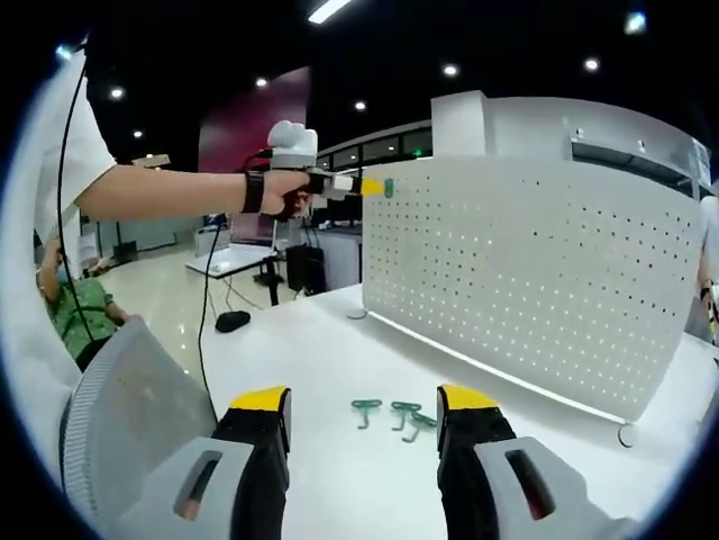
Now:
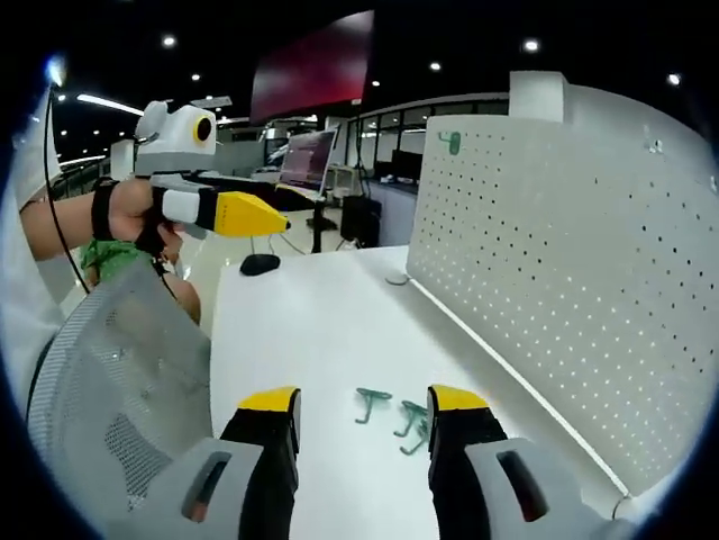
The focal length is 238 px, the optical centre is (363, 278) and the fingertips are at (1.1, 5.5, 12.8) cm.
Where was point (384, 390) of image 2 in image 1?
[374, 398]
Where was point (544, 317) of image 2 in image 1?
[500, 315]
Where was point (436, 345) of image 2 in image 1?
[409, 359]
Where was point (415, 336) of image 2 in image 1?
[387, 356]
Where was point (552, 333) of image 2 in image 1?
[510, 326]
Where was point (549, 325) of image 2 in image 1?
[507, 320]
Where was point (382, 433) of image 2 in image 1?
[381, 433]
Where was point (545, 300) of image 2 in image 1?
[497, 302]
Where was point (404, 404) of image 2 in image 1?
[394, 405]
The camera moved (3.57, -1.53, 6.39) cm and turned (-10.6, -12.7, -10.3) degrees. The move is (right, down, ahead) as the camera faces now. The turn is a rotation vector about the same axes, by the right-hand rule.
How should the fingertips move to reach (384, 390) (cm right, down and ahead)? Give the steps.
Same point in image 1: (374, 398)
Lens distortion: too large to triangulate
Depth by eye: about 28.1 cm
Right of the camera: about 2.7 cm
Down from the camera: about 14.4 cm
Offset = (right, down, depth) - fingertips = (2.7, 14.4, 28.1) - (1.1, 5.5, 12.8) = (1.6, 8.9, 15.3) cm
Between the fingers? no
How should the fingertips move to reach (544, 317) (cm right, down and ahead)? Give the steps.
Same point in image 1: (500, 315)
Lens distortion: too large to triangulate
Depth by eye: about 25.3 cm
Right of the camera: about 24.8 cm
Down from the camera: about 5.4 cm
Offset = (right, down, depth) - fingertips = (24.8, 5.4, 25.3) - (1.1, 5.5, 12.8) = (23.7, -0.1, 12.5) cm
Between the fingers? no
